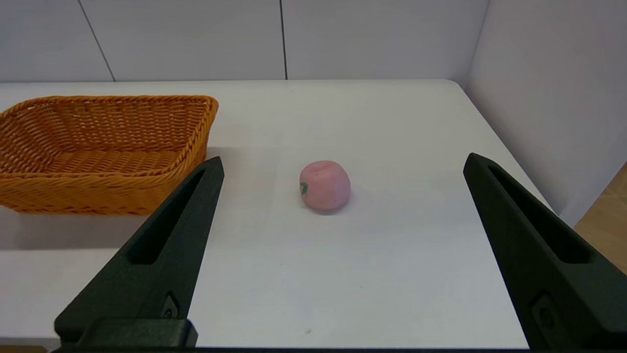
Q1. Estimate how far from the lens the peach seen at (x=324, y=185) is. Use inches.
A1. ~14.6 inches

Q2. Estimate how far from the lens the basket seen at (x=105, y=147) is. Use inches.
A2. ~19.5 inches

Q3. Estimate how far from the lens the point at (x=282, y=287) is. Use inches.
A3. ~12.6 inches

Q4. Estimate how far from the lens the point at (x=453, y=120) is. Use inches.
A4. ~22.6 inches

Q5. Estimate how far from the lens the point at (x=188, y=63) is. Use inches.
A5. ~27.3 inches

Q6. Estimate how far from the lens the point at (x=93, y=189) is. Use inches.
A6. ~13.6 inches

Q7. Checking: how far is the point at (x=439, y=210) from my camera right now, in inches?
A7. ~15.7 inches

